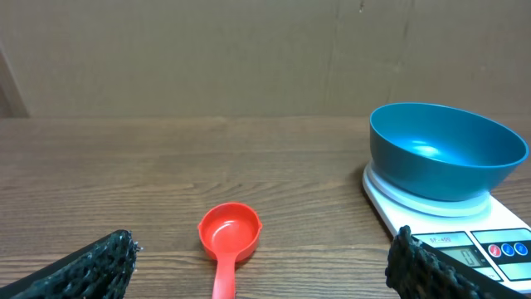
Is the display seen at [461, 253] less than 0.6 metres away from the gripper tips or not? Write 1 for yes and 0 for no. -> 1
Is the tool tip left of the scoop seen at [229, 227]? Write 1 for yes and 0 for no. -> 0
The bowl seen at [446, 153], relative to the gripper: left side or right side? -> Right
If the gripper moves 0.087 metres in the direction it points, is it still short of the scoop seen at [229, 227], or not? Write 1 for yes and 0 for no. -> 1
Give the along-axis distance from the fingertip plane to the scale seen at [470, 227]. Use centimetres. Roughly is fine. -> 16 centimetres
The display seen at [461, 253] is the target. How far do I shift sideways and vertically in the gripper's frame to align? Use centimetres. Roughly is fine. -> Right 20 centimetres, then down 14 centimetres
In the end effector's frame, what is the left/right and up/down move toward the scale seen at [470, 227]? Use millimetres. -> Right 227 millimetres, then down 136 millimetres
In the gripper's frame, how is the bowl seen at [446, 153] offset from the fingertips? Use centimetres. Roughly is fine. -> Right 26 centimetres, then down 10 centimetres, then forward 28 centimetres
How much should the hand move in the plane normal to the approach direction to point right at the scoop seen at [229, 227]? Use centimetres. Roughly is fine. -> Left 4 centimetres, then down 15 centimetres
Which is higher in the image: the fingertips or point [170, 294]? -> The fingertips
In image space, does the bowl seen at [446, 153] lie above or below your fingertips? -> Above
